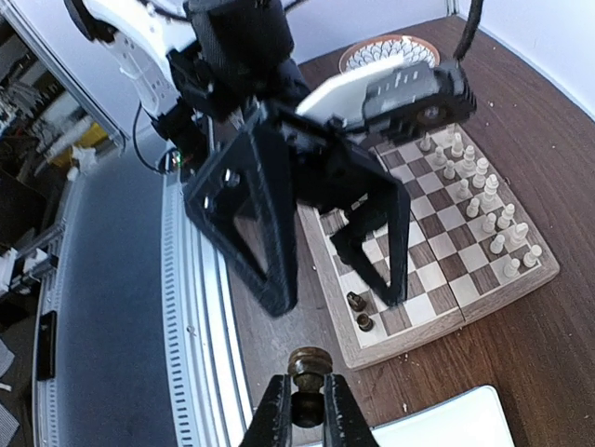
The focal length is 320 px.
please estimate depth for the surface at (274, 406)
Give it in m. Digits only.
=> 0.072
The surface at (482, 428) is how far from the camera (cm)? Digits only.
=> 25.6
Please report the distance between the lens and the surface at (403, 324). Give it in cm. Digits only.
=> 33.0
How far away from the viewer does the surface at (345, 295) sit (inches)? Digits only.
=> 14.6
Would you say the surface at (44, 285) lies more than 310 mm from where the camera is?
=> Yes
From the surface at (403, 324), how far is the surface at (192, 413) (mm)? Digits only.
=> 306
